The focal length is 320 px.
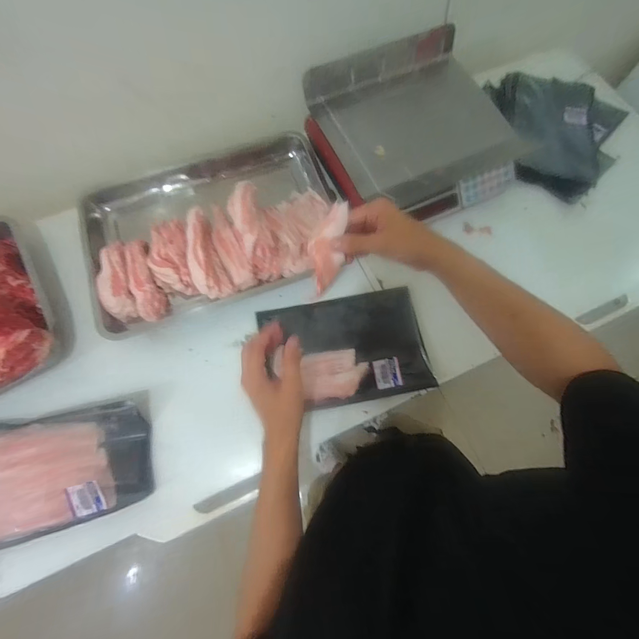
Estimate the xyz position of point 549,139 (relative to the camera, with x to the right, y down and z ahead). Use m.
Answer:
(0.554, -0.434, 0.767)

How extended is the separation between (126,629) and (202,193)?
7.527ft

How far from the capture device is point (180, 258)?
600 mm

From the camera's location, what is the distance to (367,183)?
0.60 meters

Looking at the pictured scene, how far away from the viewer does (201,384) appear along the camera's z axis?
57.8 centimetres

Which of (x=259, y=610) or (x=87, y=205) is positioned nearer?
(x=259, y=610)

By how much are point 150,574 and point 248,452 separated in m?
1.91

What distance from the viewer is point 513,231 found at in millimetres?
704

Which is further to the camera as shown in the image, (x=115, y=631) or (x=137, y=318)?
(x=115, y=631)

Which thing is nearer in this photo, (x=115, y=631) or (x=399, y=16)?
(x=399, y=16)

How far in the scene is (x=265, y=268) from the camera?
0.60 m

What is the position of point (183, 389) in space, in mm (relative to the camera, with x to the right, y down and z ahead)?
(-244, 126, 571)

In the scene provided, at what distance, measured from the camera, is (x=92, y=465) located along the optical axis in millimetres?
521

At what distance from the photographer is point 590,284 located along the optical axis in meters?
0.82

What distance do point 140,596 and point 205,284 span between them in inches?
85.17

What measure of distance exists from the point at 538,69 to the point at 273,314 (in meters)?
0.99

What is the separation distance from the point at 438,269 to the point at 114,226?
651 millimetres

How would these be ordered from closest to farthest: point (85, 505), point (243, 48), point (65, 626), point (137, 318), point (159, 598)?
point (85, 505) < point (137, 318) < point (243, 48) < point (65, 626) < point (159, 598)

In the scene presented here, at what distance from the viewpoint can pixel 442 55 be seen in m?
0.67

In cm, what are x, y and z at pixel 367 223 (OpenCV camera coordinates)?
(6.1, -12.2, 40.2)

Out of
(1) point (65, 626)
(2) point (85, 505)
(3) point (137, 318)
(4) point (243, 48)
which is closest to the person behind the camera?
(2) point (85, 505)

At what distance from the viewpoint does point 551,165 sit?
0.76m

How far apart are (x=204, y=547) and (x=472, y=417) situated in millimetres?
1700
